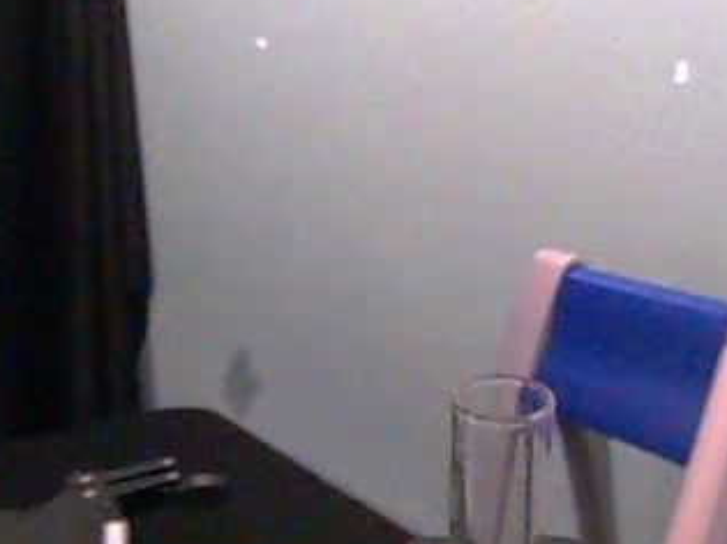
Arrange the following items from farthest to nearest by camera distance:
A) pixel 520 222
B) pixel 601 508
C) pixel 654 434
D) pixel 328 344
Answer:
1. pixel 328 344
2. pixel 520 222
3. pixel 601 508
4. pixel 654 434

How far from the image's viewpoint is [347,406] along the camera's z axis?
30.58 inches

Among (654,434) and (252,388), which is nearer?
(654,434)

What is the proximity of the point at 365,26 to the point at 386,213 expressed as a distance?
5.56 inches

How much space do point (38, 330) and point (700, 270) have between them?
0.772m

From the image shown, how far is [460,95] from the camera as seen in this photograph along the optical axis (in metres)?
0.616

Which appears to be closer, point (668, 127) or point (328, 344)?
point (668, 127)

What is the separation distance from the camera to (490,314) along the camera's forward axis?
62.3 cm

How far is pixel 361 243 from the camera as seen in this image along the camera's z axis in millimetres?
732

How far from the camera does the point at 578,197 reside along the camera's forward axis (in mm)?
544

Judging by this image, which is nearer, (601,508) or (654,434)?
(654,434)

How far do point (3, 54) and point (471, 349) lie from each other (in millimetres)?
611

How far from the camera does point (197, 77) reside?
0.906 meters

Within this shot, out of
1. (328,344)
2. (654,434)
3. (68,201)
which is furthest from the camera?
(68,201)

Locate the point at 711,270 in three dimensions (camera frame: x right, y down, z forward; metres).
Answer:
(0.188, -0.001, 0.474)

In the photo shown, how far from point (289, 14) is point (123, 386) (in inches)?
19.76

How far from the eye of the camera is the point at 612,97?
51.2 cm

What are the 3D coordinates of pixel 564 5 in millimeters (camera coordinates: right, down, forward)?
(120, -159, 531)

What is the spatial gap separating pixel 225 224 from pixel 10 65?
288 millimetres

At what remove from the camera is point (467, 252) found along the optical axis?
632 millimetres

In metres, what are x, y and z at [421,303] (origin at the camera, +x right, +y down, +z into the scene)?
(0.044, 0.023, 0.682)

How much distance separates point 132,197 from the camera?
1.030 m

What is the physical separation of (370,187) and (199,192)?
0.280 m
